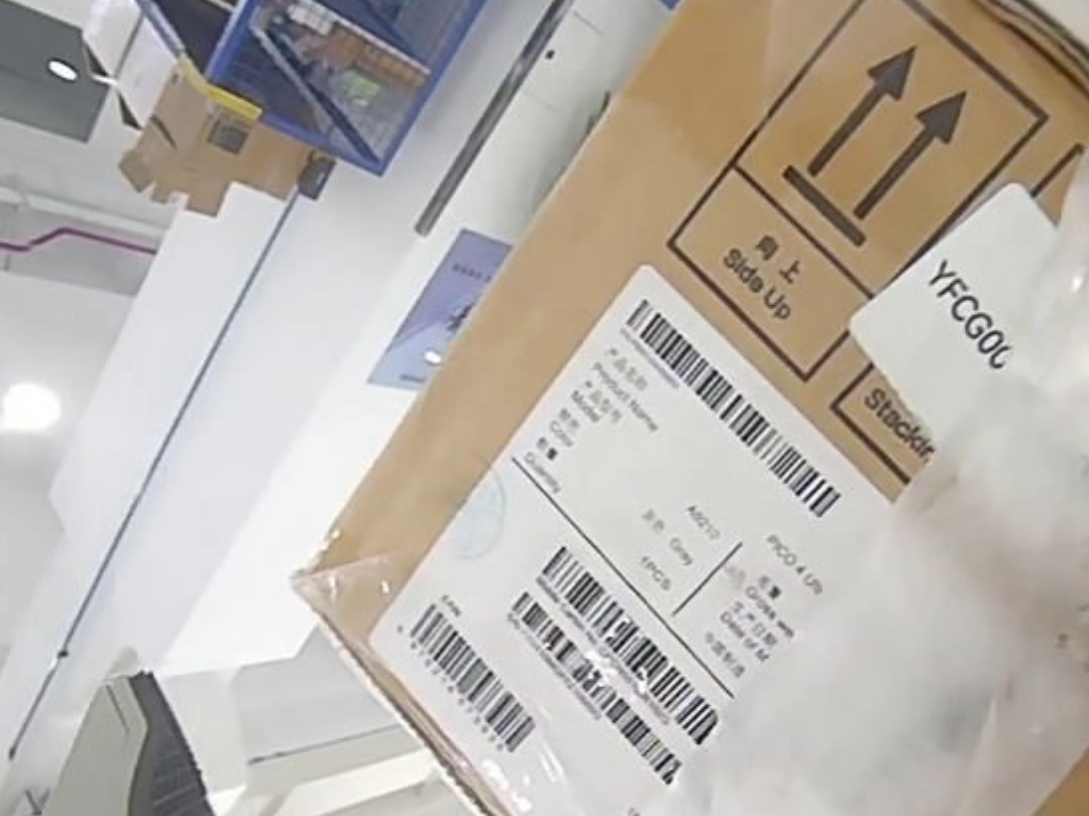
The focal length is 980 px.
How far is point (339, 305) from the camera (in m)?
3.335
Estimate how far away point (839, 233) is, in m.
0.152
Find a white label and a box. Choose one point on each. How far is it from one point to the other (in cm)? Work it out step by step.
White label: pixel (659, 522), depth ~ 16.8 cm
Box: pixel (192, 150), depth ~ 280.4 cm
Offset in the image plane ~ 180.1 cm
Depth offset = 280.4 - 16.8 = 263.6 cm
Total distance = sqrt(offset in the image plane**2 + depth offset**2) = sqrt(180.1**2 + 263.6**2) = 319.3 cm
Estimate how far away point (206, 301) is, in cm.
356.2
